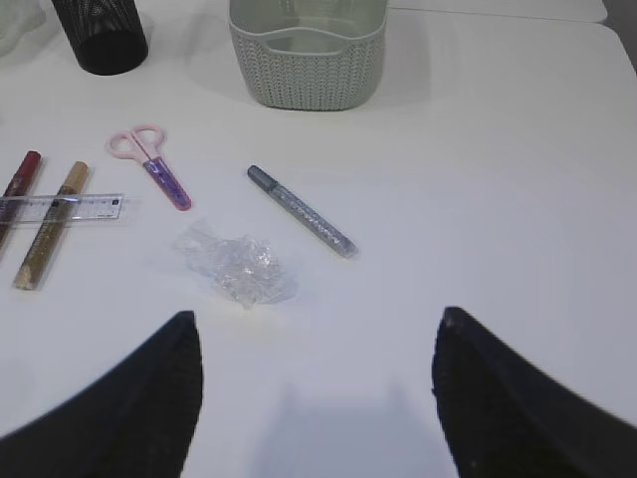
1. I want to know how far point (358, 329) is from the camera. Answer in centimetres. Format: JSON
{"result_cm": 36.5}
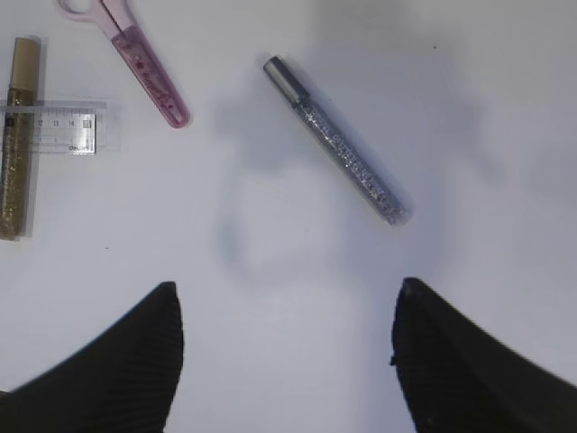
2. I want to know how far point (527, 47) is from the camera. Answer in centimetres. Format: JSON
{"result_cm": 27.4}
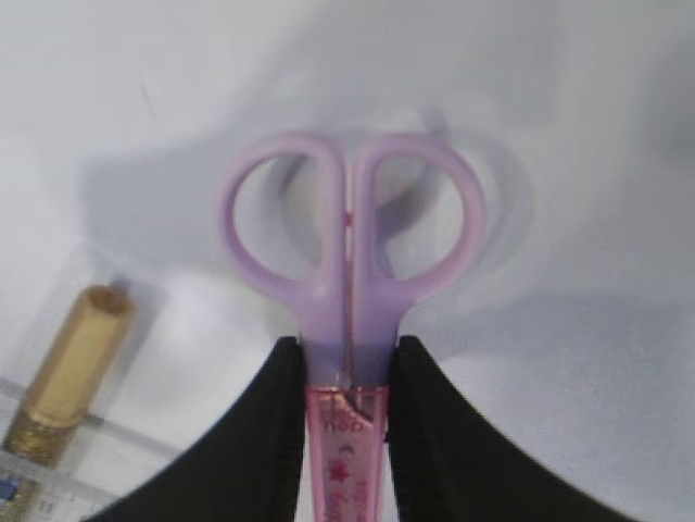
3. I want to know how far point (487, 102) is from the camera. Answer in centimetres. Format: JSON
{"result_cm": 10.9}
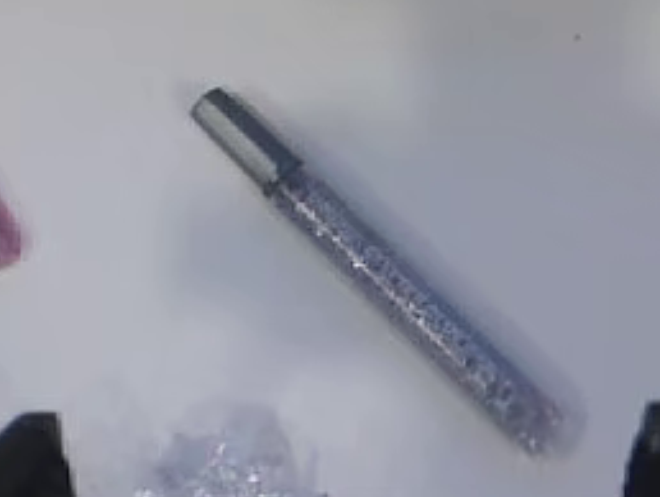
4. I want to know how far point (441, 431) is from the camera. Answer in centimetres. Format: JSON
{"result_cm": 32.6}
